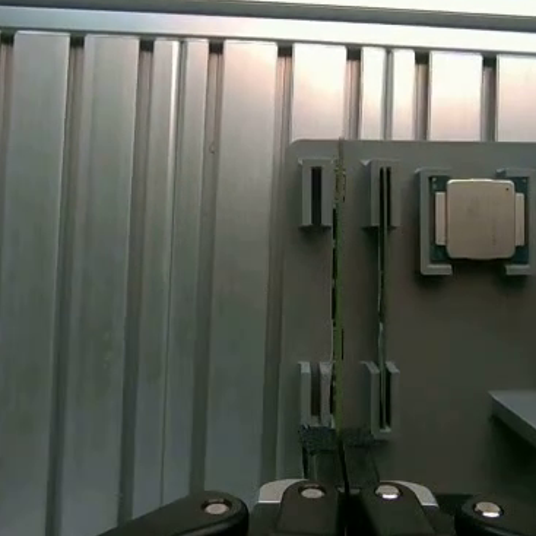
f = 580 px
Do you know how wide the square silver processor near 482,208 is? [cm] Answer: about 4.3cm
